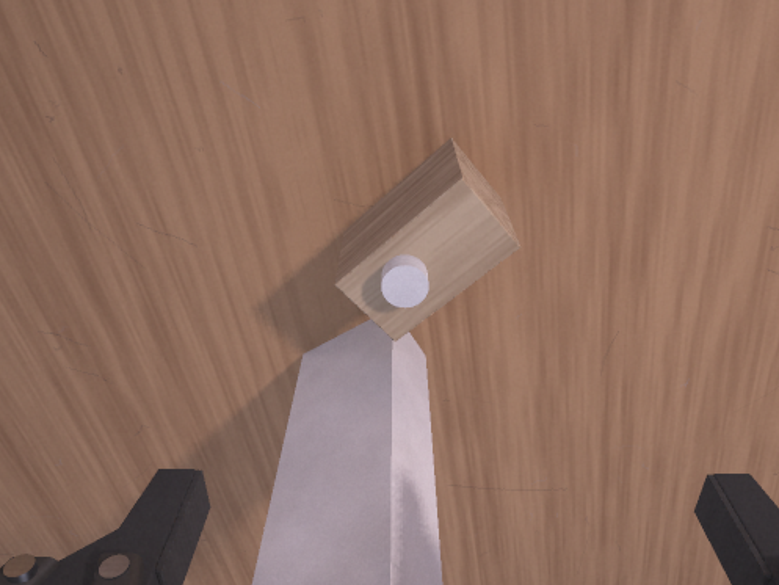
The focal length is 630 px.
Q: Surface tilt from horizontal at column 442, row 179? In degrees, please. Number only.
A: 90
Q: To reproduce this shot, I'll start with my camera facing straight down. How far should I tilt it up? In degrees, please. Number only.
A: 28
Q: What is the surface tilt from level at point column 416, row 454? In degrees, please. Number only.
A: 90
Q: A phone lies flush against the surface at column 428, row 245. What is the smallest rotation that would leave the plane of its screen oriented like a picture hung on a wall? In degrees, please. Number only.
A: 90
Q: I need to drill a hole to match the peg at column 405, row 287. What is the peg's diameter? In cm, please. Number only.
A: 1.7
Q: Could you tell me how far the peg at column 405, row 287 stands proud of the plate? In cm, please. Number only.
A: 0.9
